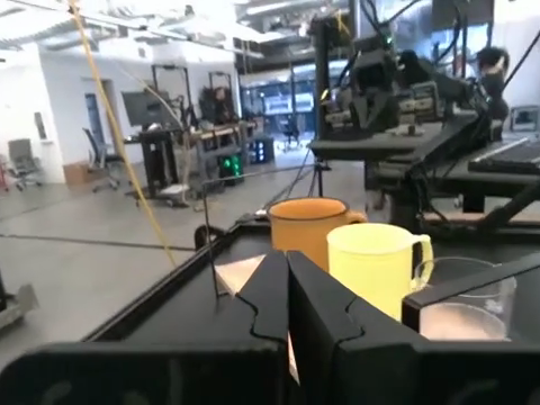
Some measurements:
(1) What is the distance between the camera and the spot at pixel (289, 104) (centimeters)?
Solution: Approx. 548 centimeters
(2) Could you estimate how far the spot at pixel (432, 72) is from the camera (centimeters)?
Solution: Approx. 67 centimeters
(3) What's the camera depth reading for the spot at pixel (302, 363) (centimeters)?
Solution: Approx. 8 centimeters
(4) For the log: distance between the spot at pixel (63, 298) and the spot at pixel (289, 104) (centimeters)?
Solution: Approx. 411 centimeters
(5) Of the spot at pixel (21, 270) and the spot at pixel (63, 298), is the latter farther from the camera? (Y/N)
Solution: N
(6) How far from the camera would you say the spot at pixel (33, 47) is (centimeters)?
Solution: Approx. 525 centimeters
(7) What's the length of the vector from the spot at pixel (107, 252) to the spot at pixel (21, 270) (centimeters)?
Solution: Approx. 69 centimeters
